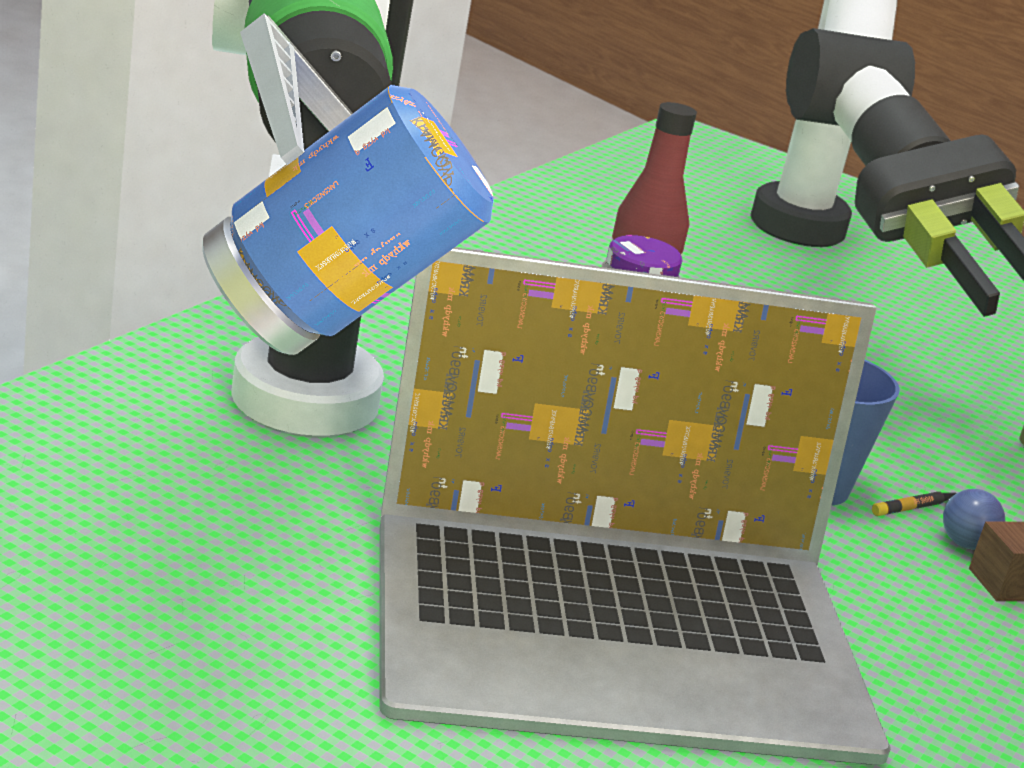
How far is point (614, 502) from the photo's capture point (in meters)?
1.181

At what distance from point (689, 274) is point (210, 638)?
0.776m

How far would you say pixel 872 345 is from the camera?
1.597m

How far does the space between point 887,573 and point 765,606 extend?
0.445ft

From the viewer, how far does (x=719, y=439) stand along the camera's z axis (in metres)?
1.174

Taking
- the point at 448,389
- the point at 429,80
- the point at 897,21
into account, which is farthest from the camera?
the point at 897,21

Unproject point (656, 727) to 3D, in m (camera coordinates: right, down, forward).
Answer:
(0.085, 0.202, 1.012)

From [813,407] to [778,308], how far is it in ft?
0.250

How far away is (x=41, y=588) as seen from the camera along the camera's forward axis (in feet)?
3.436

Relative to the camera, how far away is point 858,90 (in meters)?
1.447

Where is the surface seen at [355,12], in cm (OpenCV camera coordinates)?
(-7.7, -18.3, 84.5)

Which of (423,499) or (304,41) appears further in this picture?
(423,499)

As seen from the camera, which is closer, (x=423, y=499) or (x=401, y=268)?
(x=401, y=268)

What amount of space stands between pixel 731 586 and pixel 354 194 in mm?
568

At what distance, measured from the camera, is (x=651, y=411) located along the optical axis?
3.816 feet

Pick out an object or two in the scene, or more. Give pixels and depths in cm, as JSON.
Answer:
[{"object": "laptop", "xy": [621, 510], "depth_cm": 118.3}, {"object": "pen", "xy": [910, 503], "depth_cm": 132.0}]

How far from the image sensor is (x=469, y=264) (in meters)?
1.120

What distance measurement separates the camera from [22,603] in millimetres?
1031
